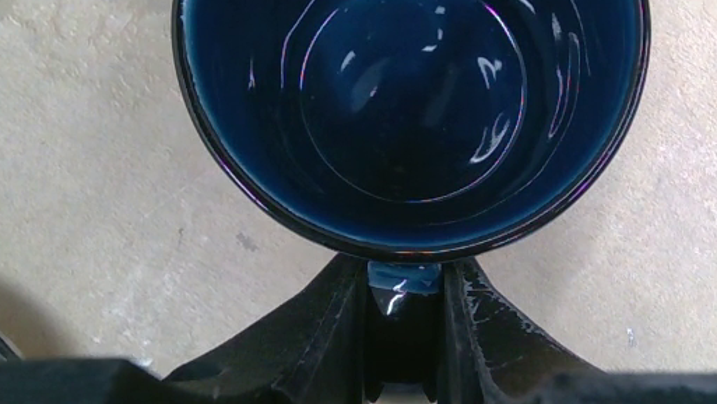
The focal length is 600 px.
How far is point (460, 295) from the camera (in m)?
0.102
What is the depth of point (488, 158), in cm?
16.5
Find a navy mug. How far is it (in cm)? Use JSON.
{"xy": [413, 20], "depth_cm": 16.2}
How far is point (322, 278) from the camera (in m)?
0.111
